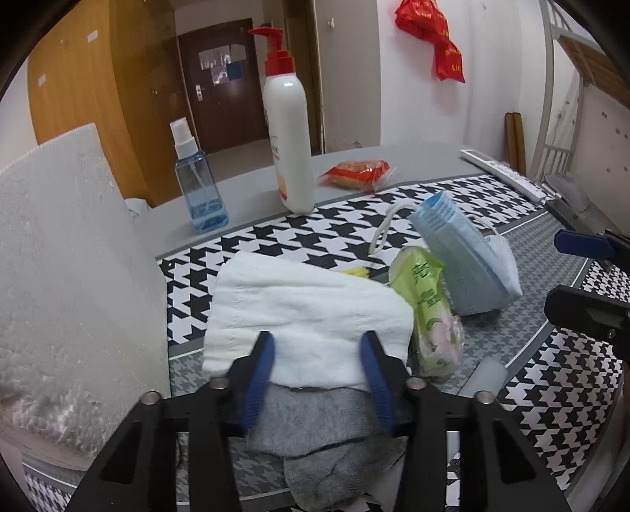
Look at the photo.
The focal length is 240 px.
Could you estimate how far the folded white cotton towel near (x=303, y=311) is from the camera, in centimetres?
12.6 centimetres.
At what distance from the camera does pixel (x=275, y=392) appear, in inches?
4.3 inches.
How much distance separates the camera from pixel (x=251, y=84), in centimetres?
256.3 centimetres.
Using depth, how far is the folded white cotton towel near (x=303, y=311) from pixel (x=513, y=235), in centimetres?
25.7 centimetres.
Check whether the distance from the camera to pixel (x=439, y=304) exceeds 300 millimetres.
No.
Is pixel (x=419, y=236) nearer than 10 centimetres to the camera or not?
No.
